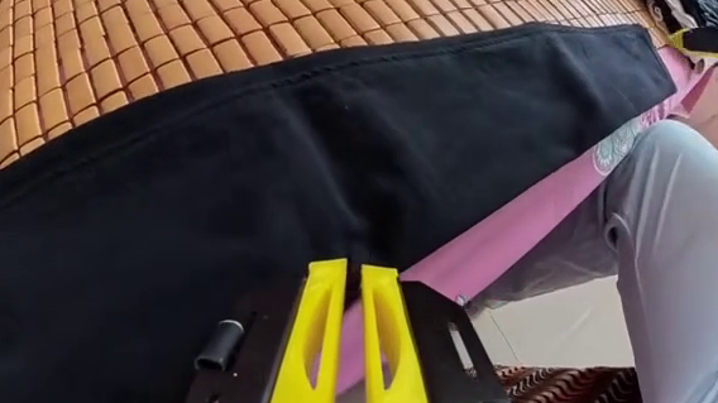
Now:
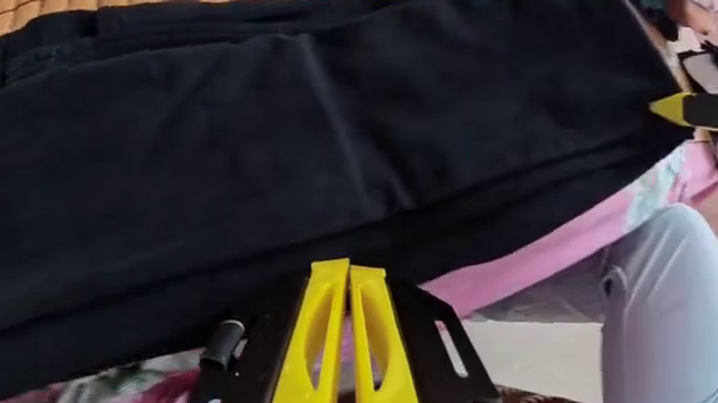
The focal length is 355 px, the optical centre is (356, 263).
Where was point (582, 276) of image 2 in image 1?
[584, 232]
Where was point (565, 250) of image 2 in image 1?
[532, 222]
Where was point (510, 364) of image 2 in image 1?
[551, 335]
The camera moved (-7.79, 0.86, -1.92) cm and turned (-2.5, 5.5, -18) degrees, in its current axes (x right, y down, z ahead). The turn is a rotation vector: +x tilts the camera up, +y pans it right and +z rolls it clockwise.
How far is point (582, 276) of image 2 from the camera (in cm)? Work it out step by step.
Match in image 1: (584, 232)
Lens distortion: too large to triangulate
Depth ≈ 49.9 cm
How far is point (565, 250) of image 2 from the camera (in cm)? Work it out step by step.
Match in image 1: (532, 222)
Lens distortion: too large to triangulate
Depth ≈ 32.1 cm
